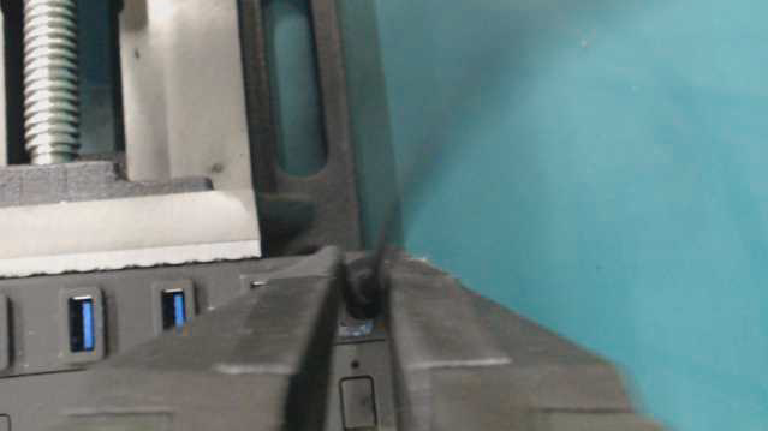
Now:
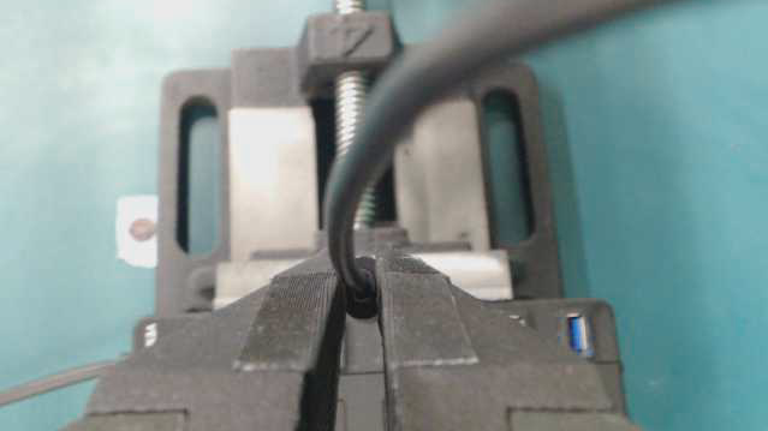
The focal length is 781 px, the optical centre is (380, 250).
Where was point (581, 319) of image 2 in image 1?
hidden
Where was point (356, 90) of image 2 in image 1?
out of view
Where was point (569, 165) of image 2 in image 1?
[378, 73]
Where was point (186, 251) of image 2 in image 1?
out of view
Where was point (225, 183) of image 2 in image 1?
out of view
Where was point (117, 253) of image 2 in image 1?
out of view
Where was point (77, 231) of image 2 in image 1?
out of view
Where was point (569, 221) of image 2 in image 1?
[376, 147]
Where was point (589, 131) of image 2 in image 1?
[405, 29]
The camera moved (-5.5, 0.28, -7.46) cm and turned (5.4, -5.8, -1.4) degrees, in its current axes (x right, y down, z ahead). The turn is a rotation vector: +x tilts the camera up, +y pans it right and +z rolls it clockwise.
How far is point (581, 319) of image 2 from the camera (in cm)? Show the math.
In image 1: hidden, so can't triangulate
Depth by eye ≈ 26.6 cm
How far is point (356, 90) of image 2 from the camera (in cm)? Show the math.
In image 1: out of view, so can't triangulate
Depth by eye ≈ 29.5 cm
